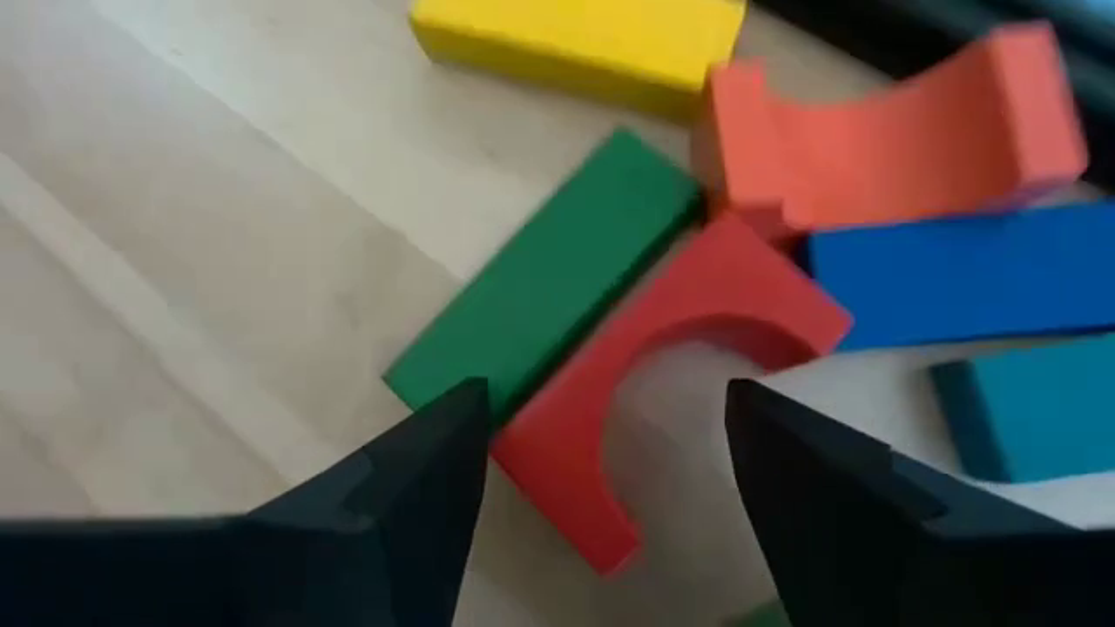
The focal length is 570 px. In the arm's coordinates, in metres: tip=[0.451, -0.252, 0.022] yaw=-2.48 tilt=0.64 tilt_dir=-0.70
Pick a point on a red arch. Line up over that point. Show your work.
Red arch: at (589, 371)
Spot straight below the gripper: (615, 415)
Error right in the picture ≈ -0.004 m
Error up in the picture ≈ 0.007 m
Picture right, in the arm's axes = (cos(yaw), sin(yaw)) = (cos(-2.48), sin(-2.48)) = (-0.789, -0.614)
Picture up, in the arm's axes = (-sin(yaw), cos(yaw)) = (0.614, -0.789)
Move = error right × picture right + error up × picture up = -0.004 × (-0.789, -0.614) + 0.007 × (0.614, -0.789) = (0.007, -0.003) m
Target = tip + move = (0.451, -0.252) + (0.007, -0.003) = (0.458, -0.255) m
Distance to move = √(0.007² + (-0.003)²) = 0.008 m
Lined up before moving (within 0.02 m)? 0.008 < 0.02, so yes
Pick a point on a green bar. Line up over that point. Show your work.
Green bar: at (549, 296)
Spot straight below the gripper: (615, 415)
Error right in the picture ≈ -0.013 m
Error up in the picture ≈ 0.024 m
Picture right, in the arm's axes = (cos(yaw), sin(yaw)) = (cos(-2.48), sin(-2.48)) = (-0.789, -0.614)
Picture up, in the arm's axes = (-sin(yaw), cos(yaw)) = (0.614, -0.789)
Move = error right × picture right + error up × picture up = -0.013 × (-0.789, -0.614) + 0.024 × (0.614, -0.789) = (0.025, -0.011) m
Target = tip + move = (0.451, -0.252) + (0.025, -0.011) = (0.476, -0.263) m
Distance to move = √(0.025² + (-0.011)²) = 0.027 m
Lined up before moving (within 0.02 m)? 0.027 ≥ 0.02, so no
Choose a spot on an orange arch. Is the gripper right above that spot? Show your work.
Orange arch: at (889, 129)
Spot straight below the gripper: (615, 415)
Error right in the picture ≈ 0.058 m
Error up in the picture ≈ 0.058 m
Picture right, in the arm's axes = (cos(yaw), sin(yaw)) = (cos(-2.48), sin(-2.48)) = (-0.789, -0.614)
Picture up, in the arm's axes = (-sin(yaw), cos(yaw)) = (0.614, -0.789)
Move = error right × picture right + error up × picture up = 0.058 × (-0.789, -0.614) + 0.058 × (0.614, -0.789) = (-0.010, -0.081) m
Target = tip + move = (0.451, -0.252) + (-0.010, -0.081) = (0.441, -0.333) m
Distance to move = √((-0.010)² + (-0.081)²) = 0.082 m
Lined up (within 0.02 m)? 0.082 ≥ 0.02, so no
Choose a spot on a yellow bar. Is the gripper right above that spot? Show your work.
Yellow bar: at (575, 37)
Spot straight below the gripper: (615, 415)
Error right in the picture ≈ -0.007 m
Error up in the picture ≈ 0.085 m
Picture right, in the arm's axes = (cos(yaw), sin(yaw)) = (cos(-2.48), sin(-2.48)) = (-0.789, -0.614)
Picture up, in the arm's axes = (-sin(yaw), cos(yaw)) = (0.614, -0.789)
Move = error right × picture right + error up × picture up = -0.007 × (-0.789, -0.614) + 0.085 × (0.614, -0.789) = (0.058, -0.063) m
Target = tip + move = (0.451, -0.252) + (0.058, -0.063) = (0.509, -0.315) m
Distance to move = √(0.058² + (-0.063)²) = 0.086 m
Lined up (within 0.02 m)? 0.086 ≥ 0.02, so no
